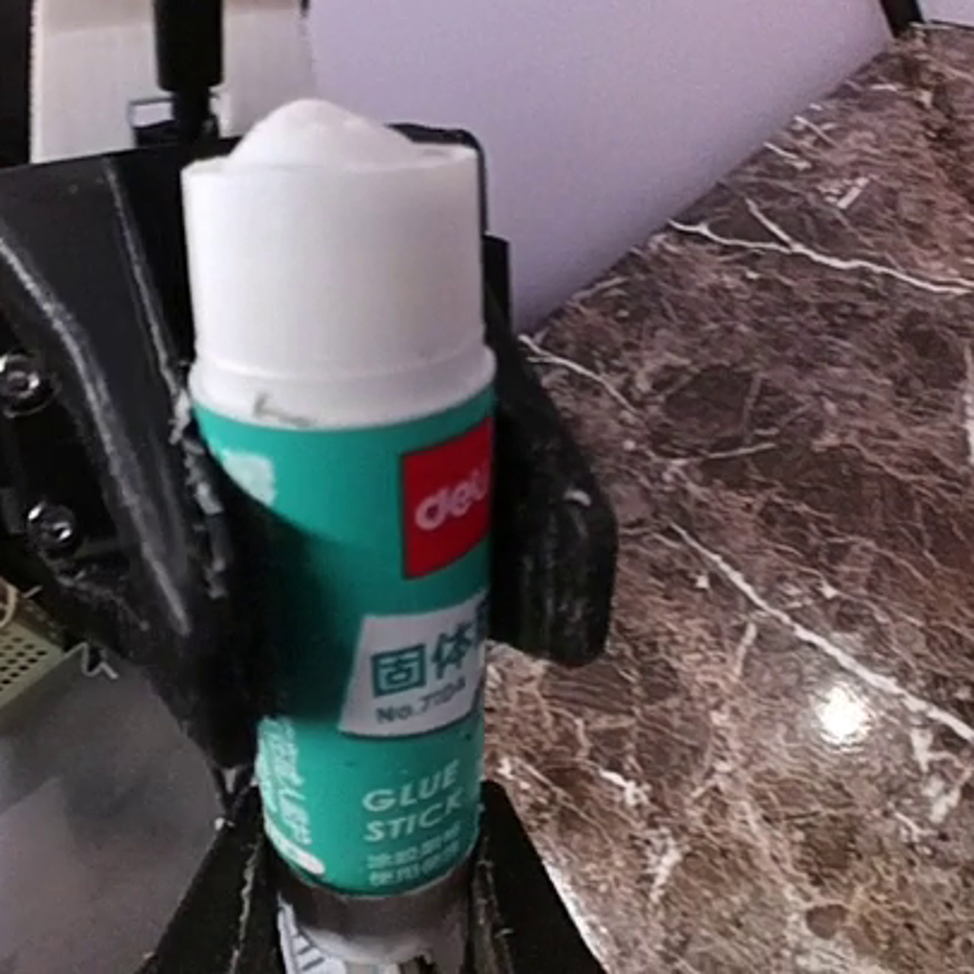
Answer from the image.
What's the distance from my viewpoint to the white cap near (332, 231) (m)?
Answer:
0.051m
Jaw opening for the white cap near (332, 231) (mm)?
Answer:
20mm
